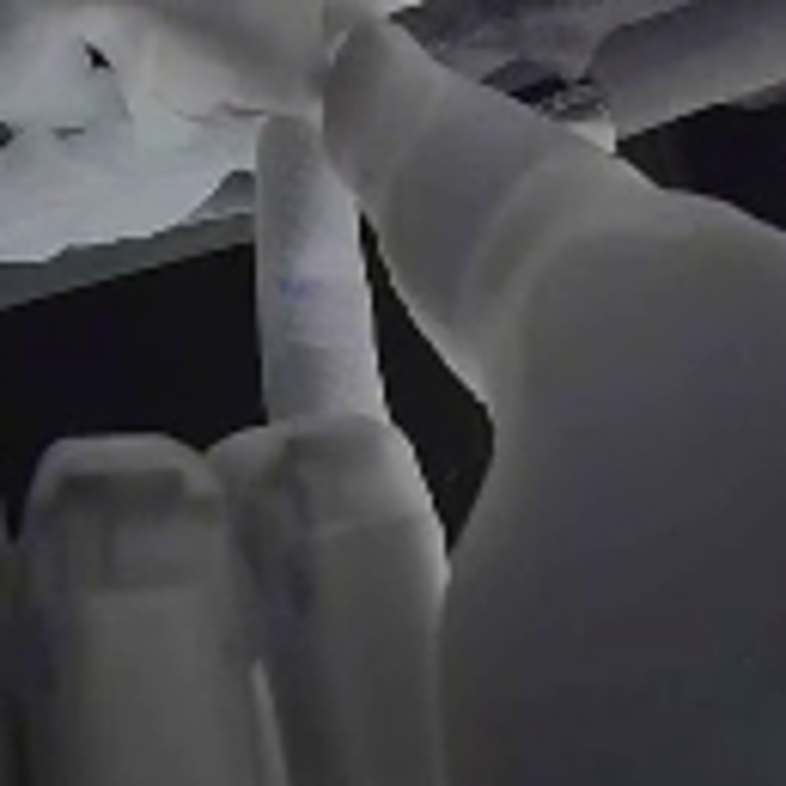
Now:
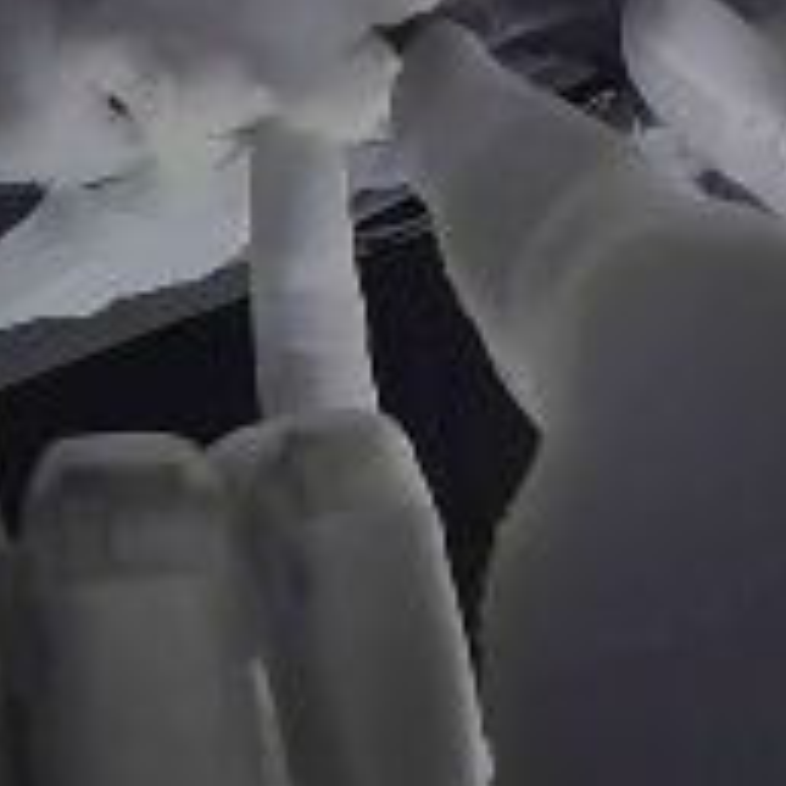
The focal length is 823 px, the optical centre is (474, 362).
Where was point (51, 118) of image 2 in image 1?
[33, 64]
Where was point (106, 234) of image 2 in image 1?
[68, 183]
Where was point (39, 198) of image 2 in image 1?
[7, 139]
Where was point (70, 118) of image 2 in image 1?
[50, 66]
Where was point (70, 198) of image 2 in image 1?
[37, 143]
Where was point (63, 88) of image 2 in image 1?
[50, 37]
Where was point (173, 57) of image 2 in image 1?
[162, 22]
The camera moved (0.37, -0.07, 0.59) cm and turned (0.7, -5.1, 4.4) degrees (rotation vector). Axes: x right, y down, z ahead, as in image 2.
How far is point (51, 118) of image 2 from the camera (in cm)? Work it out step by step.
Same point in image 1: (33, 64)
Lens distortion: too large to triangulate
Depth ≈ 10.5 cm
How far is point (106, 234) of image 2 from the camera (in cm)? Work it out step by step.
Same point in image 1: (68, 183)
Lens distortion: too large to triangulate
Depth ≈ 16.2 cm
